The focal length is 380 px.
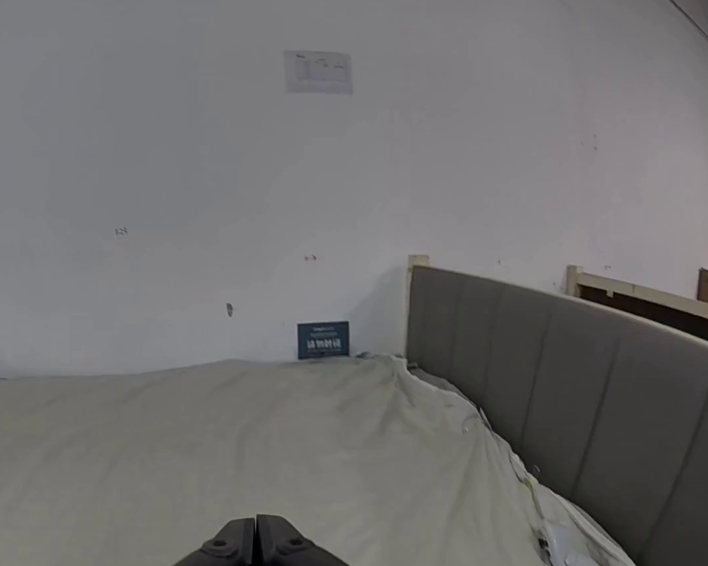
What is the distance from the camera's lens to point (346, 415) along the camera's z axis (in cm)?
78.8

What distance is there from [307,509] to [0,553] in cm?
48.2

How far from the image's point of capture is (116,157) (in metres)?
1.02

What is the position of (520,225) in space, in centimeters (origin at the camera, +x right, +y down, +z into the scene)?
(68.3, -25.2, 146.9)

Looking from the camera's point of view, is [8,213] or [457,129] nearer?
[8,213]

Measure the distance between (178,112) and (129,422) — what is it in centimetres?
96.1

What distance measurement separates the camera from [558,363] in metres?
0.58

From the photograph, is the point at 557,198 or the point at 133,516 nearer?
the point at 133,516

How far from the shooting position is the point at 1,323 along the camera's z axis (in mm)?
919

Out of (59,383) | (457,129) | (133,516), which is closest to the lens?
(133,516)

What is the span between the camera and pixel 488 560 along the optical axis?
15.53 inches

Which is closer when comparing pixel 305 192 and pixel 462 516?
pixel 462 516

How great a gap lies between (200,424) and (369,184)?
0.93m

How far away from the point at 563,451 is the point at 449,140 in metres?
1.12

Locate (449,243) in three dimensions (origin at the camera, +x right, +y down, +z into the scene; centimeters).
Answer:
(35.5, -15.0, 138.2)

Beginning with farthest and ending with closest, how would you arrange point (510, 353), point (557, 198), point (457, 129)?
point (557, 198), point (457, 129), point (510, 353)

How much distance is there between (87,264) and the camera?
101.8 centimetres

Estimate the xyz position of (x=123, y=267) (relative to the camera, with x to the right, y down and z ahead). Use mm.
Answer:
(-729, -76, 1058)

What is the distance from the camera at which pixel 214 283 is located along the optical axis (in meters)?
1.15

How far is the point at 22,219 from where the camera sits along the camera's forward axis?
926mm

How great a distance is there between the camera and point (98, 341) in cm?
104.5

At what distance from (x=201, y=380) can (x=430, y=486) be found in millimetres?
717

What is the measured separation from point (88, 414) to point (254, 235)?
73.4 cm
